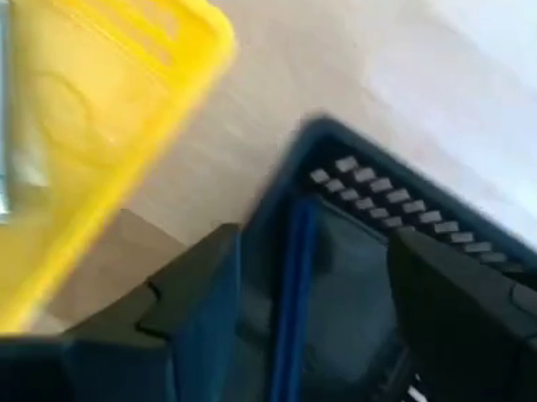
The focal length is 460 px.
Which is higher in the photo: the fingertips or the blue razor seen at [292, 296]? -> The fingertips.
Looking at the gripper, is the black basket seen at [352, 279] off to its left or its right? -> Right.
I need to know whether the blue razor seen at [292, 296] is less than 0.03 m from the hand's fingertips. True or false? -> False.
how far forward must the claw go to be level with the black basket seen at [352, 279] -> 2.3 in.
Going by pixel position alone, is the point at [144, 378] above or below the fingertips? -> Below.
